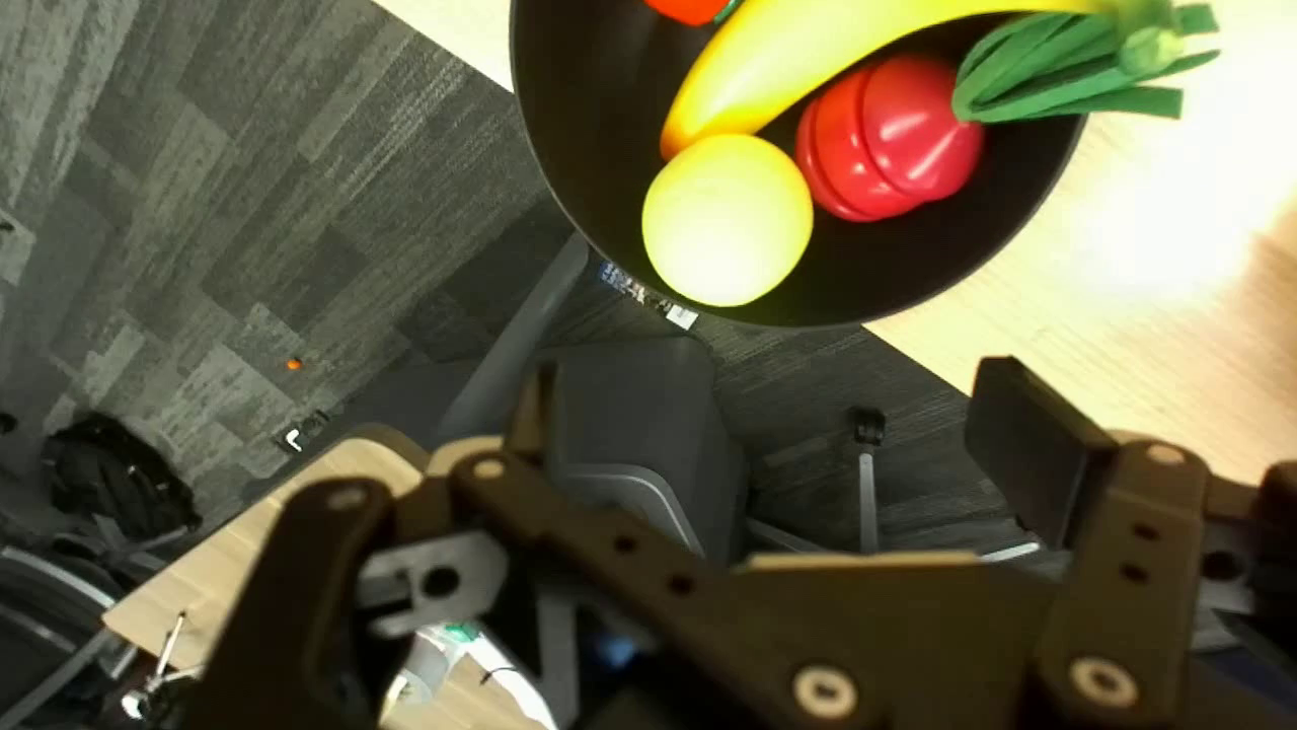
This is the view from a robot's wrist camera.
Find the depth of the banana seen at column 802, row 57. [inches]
The camera is 9.6 in from the banana seen at column 802, row 57.

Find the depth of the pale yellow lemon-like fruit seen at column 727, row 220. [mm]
Somewhere near 260 mm.

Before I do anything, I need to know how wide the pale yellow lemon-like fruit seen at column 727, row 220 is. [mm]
That'd be about 64 mm.

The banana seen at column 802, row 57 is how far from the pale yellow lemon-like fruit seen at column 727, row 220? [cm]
My estimate is 5.8 cm.

